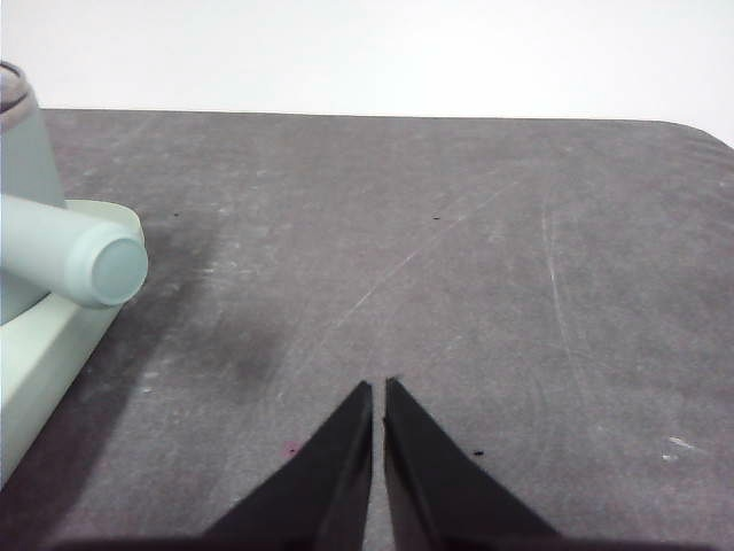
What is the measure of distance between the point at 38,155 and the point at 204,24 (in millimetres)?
448

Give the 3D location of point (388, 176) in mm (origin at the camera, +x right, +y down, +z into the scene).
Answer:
(12, -99, 522)

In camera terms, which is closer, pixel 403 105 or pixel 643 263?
pixel 643 263

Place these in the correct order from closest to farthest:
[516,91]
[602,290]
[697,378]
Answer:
[697,378] < [602,290] < [516,91]

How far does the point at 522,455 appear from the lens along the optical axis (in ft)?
0.822

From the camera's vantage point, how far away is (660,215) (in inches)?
18.31

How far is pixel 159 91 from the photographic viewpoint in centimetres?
65.9

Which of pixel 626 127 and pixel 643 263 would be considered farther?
pixel 626 127

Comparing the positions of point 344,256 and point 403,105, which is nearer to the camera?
point 344,256

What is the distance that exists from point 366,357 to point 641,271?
22.8cm

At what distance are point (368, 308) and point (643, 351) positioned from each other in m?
0.171

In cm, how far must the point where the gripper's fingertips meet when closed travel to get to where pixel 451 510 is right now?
5.3

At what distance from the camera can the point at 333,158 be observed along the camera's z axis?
556 mm

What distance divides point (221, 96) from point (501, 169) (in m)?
0.368

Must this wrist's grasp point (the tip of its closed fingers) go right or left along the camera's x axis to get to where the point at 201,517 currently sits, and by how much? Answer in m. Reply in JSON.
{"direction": "left", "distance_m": 0.075}

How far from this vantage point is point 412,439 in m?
0.091

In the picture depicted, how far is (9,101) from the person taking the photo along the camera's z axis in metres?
0.225

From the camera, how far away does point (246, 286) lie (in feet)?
1.174

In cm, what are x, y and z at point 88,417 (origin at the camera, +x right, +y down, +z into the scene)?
(-14.4, 7.2, 26.1)

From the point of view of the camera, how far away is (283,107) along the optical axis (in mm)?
669

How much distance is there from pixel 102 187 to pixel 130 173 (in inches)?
1.35

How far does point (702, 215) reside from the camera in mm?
468

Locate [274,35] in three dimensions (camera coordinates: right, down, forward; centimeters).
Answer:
(-12.2, -28.7, 62.3)

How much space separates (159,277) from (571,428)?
281 millimetres

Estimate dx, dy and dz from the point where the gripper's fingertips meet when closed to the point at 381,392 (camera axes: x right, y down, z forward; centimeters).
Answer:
(0.2, 3.4, 15.8)

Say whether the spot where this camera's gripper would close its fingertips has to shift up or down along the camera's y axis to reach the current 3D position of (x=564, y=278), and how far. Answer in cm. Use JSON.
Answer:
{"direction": "up", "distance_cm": 2.7}

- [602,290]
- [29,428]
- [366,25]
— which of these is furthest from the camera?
[366,25]
